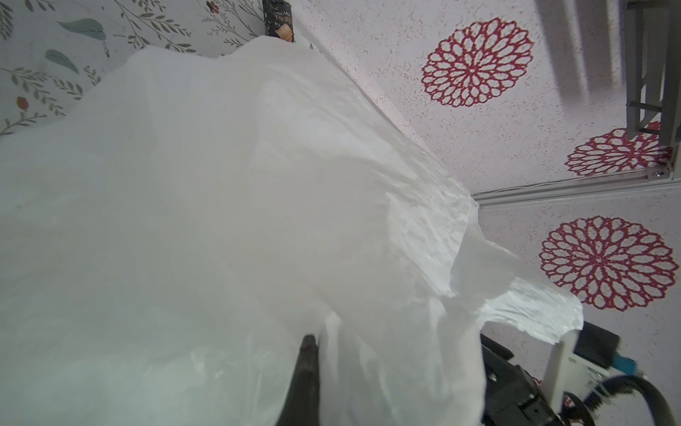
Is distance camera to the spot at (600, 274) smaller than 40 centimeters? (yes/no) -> no
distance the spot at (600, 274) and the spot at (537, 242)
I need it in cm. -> about 13.6 centimeters
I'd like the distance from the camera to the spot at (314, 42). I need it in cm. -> about 44.3 centimeters
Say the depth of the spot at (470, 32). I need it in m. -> about 0.393 meters
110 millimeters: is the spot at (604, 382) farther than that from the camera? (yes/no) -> yes
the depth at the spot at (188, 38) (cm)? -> about 28.7 centimeters
